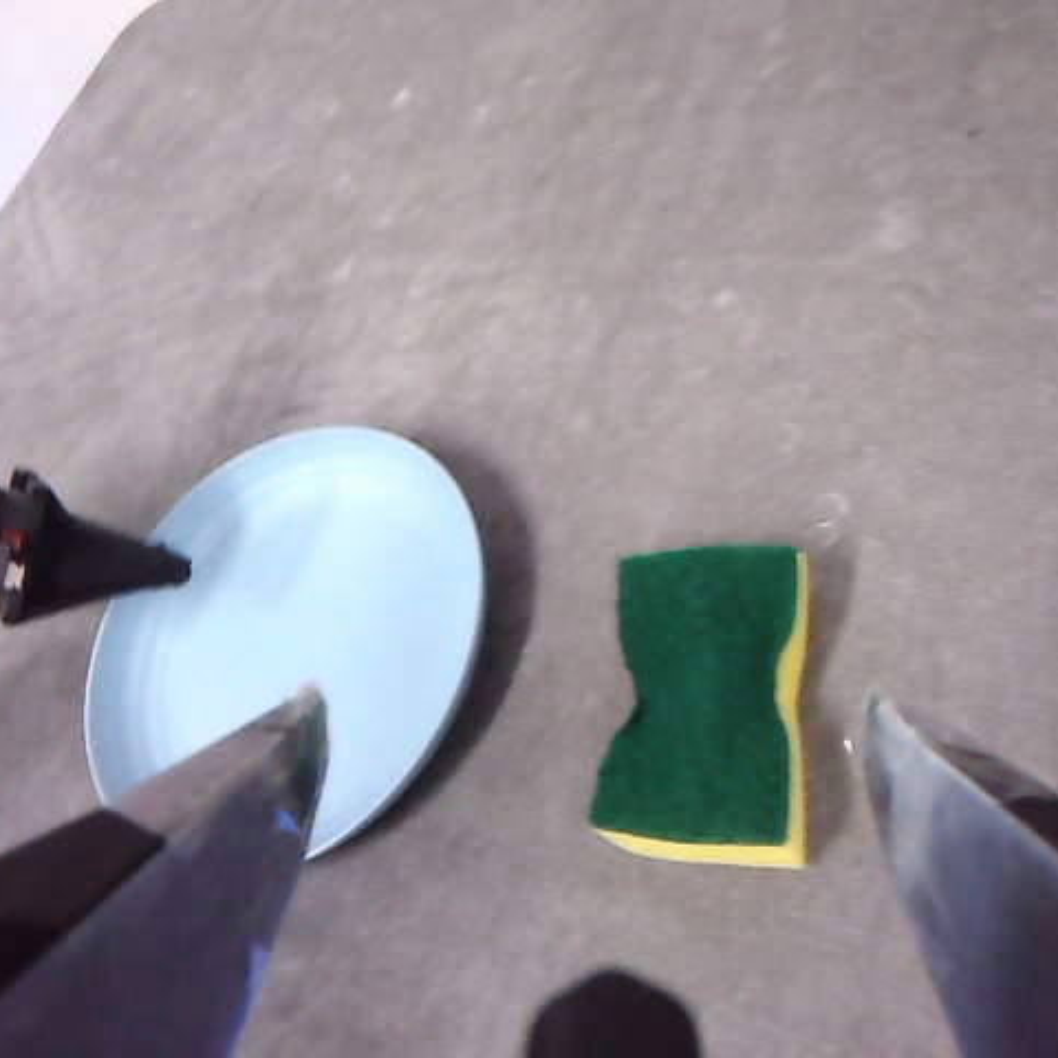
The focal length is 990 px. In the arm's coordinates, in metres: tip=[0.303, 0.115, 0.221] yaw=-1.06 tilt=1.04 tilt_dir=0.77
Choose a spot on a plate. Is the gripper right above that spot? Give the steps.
Plate: pixel (331, 545)
Going straight down, the gripper lands at: (874, 999)
Gap right in the image: about -0.222 m
Gap up in the image: about 0.210 m
Image right, in the arm's axes = (cos(yaw), sin(yaw)) = (cos(-1.06), sin(-1.06)) = (0.489, -0.872)
Image up, in the arm's axes = (-sin(yaw), cos(yaw)) = (0.872, 0.489)
Move = gap right * image right + gap up * image up = -0.222 * (0.489, -0.872) + 0.210 * (0.872, 0.489) = (0.075, 0.296) m
New position = tip + move = (0.303, 0.115) + (0.075, 0.296) = (0.378, 0.411) m
Length of the move = sqrt(0.075^2 + 0.296^2) = 0.305 m
Lined up (within 0.02 m)? 0.305 >= 0.02, so no
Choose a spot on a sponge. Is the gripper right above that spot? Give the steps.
Sponge: pixel (699, 783)
Going straight down, the gripper lands at: (874, 999)
Gap right in the image: about -0.038 m
Gap up in the image: about 0.058 m
Image right, in the arm's axes = (cos(yaw), sin(yaw)) = (cos(-1.06), sin(-1.06)) = (0.489, -0.872)
Image up, in the arm's axes = (-sin(yaw), cos(yaw)) = (0.872, 0.489)
Move = gap right * image right + gap up * image up = -0.038 * (0.489, -0.872) + 0.058 * (0.872, 0.489) = (0.032, 0.061) m
New position = tip + move = (0.303, 0.115) + (0.032, 0.061) = (0.335, 0.176) m
Length of the move = sqrt(0.032^2 + 0.061^2) = 0.069 m
Lined up (within 0.02 m)? 0.069 >= 0.02, so no
